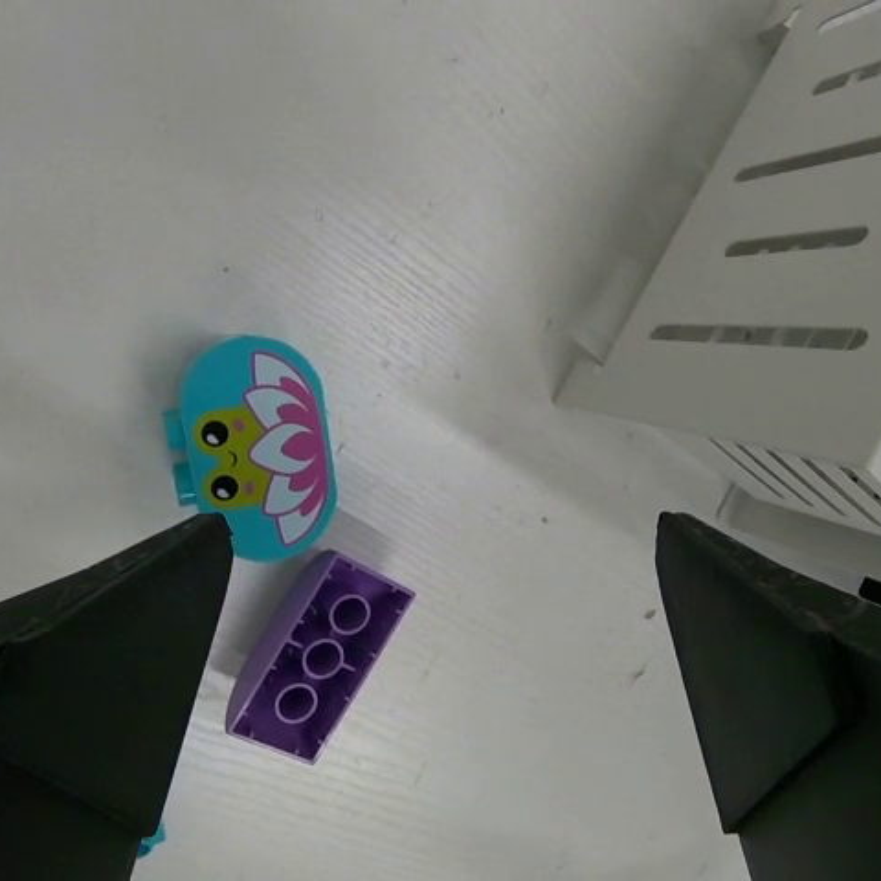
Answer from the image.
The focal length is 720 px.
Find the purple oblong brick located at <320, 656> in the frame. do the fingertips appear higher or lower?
higher
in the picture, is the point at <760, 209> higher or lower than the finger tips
higher
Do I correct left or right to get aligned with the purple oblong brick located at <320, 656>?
left
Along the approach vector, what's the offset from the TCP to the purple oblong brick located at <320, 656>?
around 0.012 m
